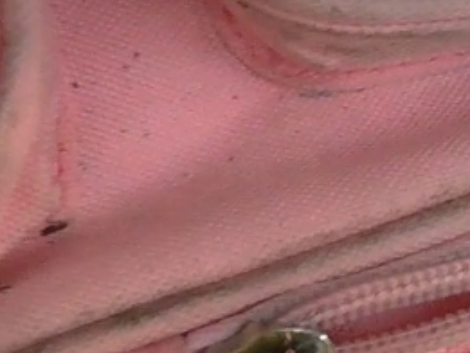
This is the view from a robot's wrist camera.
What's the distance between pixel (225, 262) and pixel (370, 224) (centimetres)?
1.8cm.
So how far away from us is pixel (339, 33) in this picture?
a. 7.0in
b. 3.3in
b. 3.3in
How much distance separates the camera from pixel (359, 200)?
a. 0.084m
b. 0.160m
a. 0.084m
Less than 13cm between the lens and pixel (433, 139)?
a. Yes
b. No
a. Yes
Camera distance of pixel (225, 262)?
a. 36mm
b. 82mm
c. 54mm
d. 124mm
b. 82mm
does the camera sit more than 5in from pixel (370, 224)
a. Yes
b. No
b. No
